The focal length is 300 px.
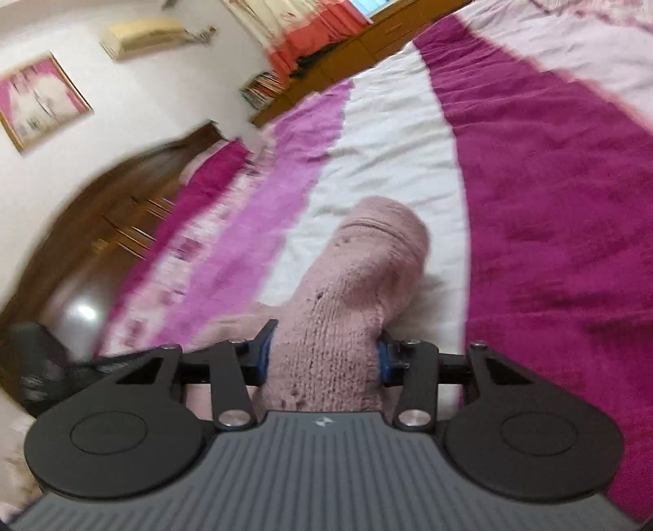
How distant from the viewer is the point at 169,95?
186.0 centimetres

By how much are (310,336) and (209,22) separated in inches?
131.98

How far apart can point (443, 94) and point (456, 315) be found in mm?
471

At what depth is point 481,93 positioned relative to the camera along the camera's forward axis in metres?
0.38

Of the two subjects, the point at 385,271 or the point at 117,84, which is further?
the point at 117,84

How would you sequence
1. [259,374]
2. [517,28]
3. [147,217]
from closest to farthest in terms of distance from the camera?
1. [259,374]
2. [517,28]
3. [147,217]

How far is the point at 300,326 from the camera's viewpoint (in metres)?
0.10

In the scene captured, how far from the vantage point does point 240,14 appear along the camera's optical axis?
203.9 centimetres

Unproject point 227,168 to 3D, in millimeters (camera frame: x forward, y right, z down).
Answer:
(1358, -469, -410)

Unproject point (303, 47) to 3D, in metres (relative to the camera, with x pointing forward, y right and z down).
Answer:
(2.100, -0.186, -1.718)

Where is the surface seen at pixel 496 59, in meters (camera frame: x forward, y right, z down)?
(0.434, 0.334, -0.381)

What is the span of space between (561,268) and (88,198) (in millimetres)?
1724

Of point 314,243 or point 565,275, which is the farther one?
point 314,243

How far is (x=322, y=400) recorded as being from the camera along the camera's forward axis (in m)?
0.09

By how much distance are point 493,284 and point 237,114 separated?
275.3 centimetres

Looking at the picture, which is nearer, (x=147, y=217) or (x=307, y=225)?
(x=307, y=225)

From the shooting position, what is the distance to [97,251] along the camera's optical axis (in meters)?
1.12

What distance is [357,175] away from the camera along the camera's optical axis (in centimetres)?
47.7

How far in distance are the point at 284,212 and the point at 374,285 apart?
1.743ft

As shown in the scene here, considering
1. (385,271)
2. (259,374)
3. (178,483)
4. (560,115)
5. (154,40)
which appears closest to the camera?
(178,483)

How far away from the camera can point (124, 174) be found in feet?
4.55

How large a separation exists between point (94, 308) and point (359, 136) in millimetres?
1213

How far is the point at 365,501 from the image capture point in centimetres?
3.5
